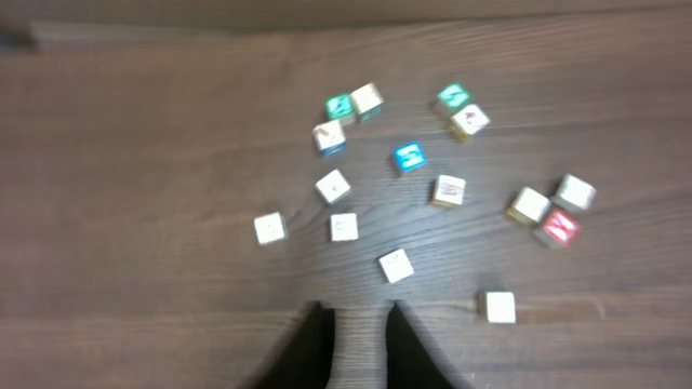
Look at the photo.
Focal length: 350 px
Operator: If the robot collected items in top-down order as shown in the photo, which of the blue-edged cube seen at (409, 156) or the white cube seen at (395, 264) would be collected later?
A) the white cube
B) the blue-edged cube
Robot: A) the white cube
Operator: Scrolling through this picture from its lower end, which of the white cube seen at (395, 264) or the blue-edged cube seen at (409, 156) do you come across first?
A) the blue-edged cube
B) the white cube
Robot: B) the white cube
